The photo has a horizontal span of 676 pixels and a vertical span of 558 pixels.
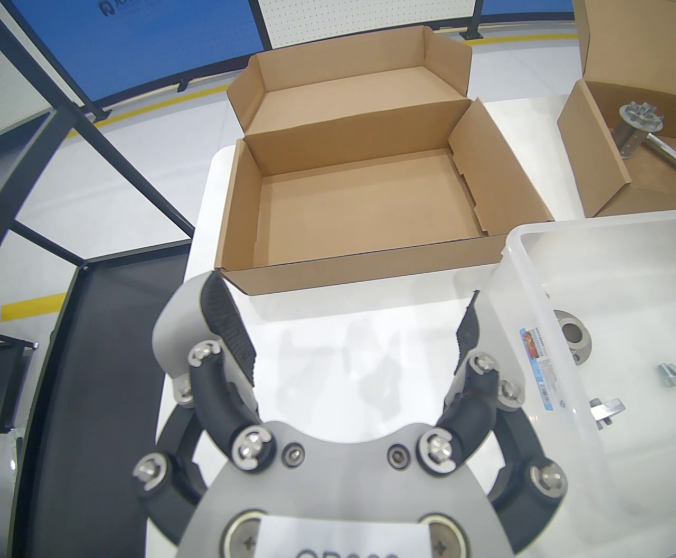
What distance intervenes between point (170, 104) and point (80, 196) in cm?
79.4

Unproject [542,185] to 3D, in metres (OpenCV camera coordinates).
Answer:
(0.280, -0.126, 0.321)

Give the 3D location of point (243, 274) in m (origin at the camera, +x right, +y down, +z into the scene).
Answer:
(-0.087, -0.007, 0.249)

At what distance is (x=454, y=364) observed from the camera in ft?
0.80

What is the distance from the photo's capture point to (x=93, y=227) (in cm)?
110.6

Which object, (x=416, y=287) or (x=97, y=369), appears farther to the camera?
(x=97, y=369)

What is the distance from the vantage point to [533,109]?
38.7 centimetres

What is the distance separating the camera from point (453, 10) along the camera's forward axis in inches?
56.90

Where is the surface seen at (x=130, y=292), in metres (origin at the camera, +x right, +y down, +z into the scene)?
(-0.432, 0.024, 0.527)

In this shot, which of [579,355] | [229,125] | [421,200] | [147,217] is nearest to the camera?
[579,355]

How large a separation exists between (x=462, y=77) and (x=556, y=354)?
367 millimetres

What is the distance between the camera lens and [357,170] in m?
0.37

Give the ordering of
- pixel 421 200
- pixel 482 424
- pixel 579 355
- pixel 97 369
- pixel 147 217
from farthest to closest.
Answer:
pixel 147 217, pixel 97 369, pixel 421 200, pixel 579 355, pixel 482 424

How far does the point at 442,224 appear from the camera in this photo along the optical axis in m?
0.32

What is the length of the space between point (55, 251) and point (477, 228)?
0.80 meters

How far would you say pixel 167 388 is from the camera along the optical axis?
26.9 cm

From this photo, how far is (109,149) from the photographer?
365 mm

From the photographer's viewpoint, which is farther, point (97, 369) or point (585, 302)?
point (97, 369)

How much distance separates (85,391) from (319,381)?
1.580 feet

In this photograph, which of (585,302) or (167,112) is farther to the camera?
(167,112)

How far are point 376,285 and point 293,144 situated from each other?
0.23m

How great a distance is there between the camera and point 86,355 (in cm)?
46.7

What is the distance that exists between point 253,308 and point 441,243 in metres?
0.21
